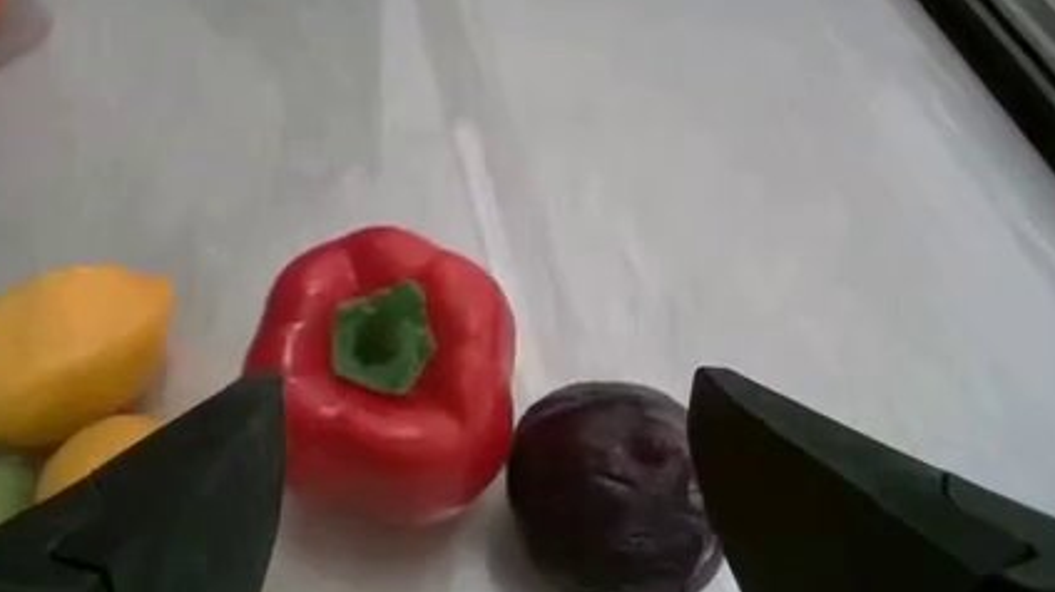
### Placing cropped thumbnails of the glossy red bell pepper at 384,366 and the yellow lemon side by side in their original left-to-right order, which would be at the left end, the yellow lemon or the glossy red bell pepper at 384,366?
The yellow lemon.

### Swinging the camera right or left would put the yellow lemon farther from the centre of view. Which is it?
Right.

